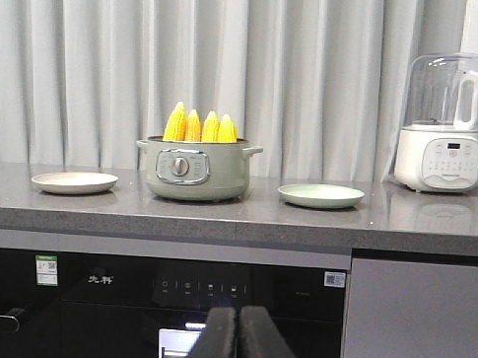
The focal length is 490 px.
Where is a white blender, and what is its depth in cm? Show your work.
Location: (440, 148)
Edge pixels: (436, 191), (447, 54)
Size in the image = sqrt((447 - 436)**2 + (191 - 54)**2) = 137 px
Physical size ~ 35.7 cm
Distance = focal length * physical size / size in the image = 490 * 35.7 / 137 = 127.7 cm
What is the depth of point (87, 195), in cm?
113.1
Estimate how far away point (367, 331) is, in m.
0.98
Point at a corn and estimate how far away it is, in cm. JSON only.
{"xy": [176, 122], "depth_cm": 116.9}
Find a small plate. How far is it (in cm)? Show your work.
Location: (291, 191)
Edge pixels: (282, 195), (363, 195)
Size in the image = 363 - 282 = 81 px
Physical size ~ 18.0 cm
Distance = focal length * physical size / size in the image = 490 * 18.0 / 81 = 108.9 cm
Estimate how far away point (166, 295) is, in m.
1.01
